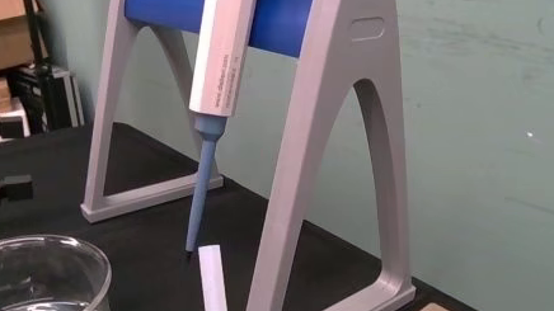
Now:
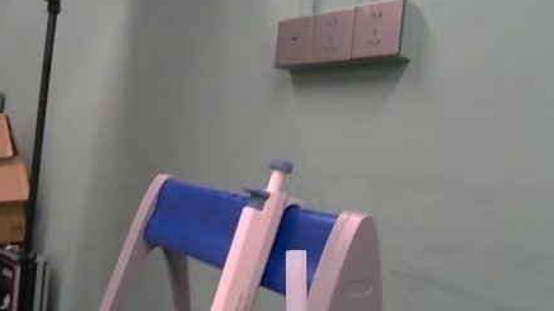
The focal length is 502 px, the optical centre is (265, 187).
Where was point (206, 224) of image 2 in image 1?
out of view
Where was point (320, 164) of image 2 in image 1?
out of view
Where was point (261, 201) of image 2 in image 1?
out of view
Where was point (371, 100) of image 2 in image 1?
out of view
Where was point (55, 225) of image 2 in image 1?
[71, 36]
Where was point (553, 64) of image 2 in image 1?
out of view
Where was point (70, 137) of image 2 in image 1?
out of view
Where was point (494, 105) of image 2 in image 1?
out of view
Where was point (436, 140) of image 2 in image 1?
out of view
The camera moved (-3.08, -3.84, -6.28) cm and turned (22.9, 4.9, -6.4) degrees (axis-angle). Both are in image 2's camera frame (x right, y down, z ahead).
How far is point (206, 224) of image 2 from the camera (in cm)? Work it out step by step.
In image 1: out of view, so can't triangulate
Depth by eye ≈ 47.0 cm
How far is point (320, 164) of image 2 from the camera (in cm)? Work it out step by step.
In image 1: out of view, so can't triangulate
Depth by eye ≈ 86.6 cm
